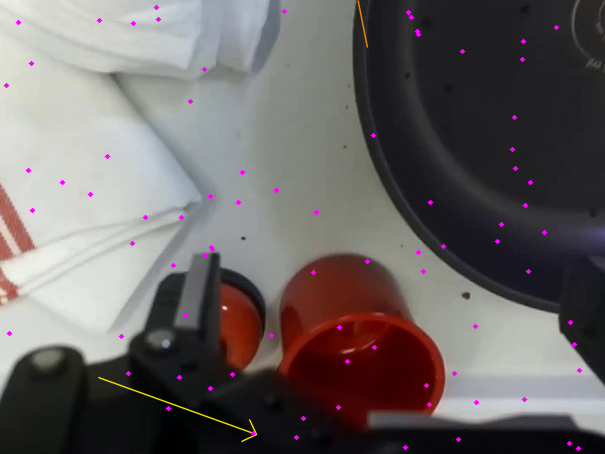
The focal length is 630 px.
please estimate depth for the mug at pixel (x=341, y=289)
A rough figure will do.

roughly 362 millimeters

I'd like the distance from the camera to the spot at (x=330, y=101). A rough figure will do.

roughly 363 millimeters

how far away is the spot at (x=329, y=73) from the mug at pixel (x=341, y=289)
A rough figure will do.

roughly 124 millimeters

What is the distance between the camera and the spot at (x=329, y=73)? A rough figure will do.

roughly 356 millimeters

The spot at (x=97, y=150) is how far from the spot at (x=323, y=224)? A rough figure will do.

roughly 143 millimeters

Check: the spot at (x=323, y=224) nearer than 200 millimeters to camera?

nope

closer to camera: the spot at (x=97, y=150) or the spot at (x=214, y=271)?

the spot at (x=214, y=271)

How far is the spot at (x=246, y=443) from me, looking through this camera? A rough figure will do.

roughly 91 millimeters

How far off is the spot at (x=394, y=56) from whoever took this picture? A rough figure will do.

roughly 347 millimeters

